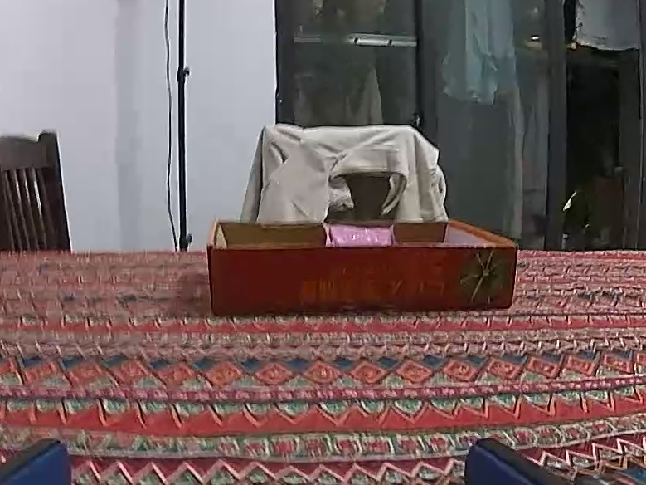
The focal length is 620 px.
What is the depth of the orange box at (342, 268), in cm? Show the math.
Physical span ≈ 31.3 cm
Edge pixels: (209, 268), (515, 268)
Span in the image = 515 − 209 = 306 px
Distance = focal length × physical span / span in the image = 620 × 31.3 / 306 = 63.4 cm
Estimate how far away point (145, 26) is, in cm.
205.1
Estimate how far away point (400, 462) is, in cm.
31.2
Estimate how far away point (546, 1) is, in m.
2.138
